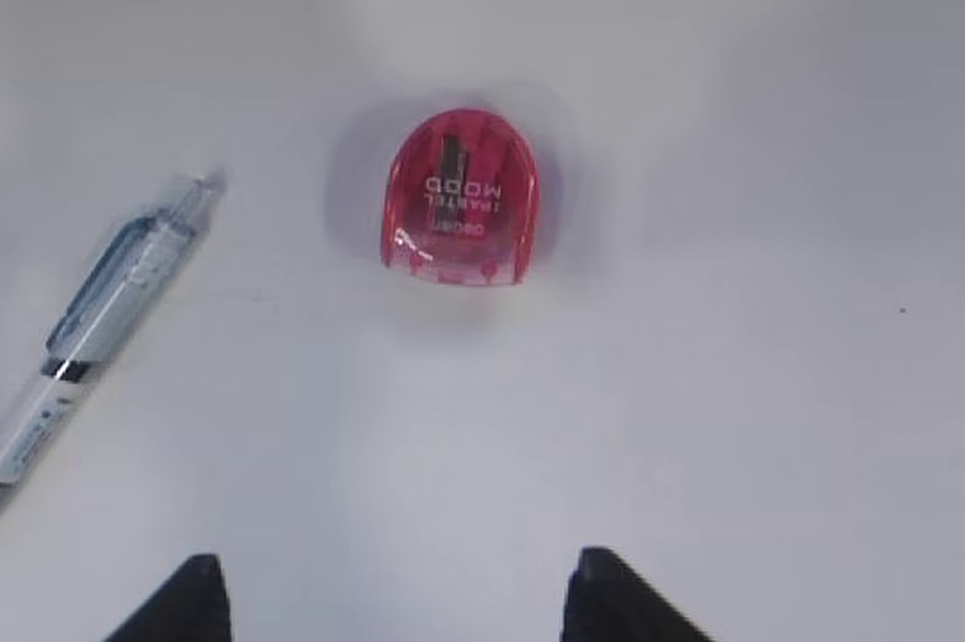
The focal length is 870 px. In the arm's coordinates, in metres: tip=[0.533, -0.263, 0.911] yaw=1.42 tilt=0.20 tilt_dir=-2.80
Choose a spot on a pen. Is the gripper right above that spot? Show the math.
Pen: at (139, 262)
Going straight down, the gripper lands at: (421, 383)
Error right in the image ≈ -0.071 m
Error up in the image ≈ 0.032 m
Image right, in the arm's axes = (cos(yaw), sin(yaw)) = (cos(1.42), sin(1.42)) = (0.150, 0.989)
Image up, in the arm's axes = (-sin(yaw), cos(yaw)) = (-0.989, 0.150)
Move = error right × image right + error up × image up = -0.071 × (0.150, 0.989) + 0.032 × (-0.989, 0.150) = (-0.042, -0.065) m
Goal = tip + move = (0.533, -0.263) + (-0.042, -0.065) = (0.491, -0.328) m
Distance to move = √((-0.042)² + (-0.065)²) = 0.077 m
Lined up (within 0.02 m)? 0.077 ≥ 0.02, so no
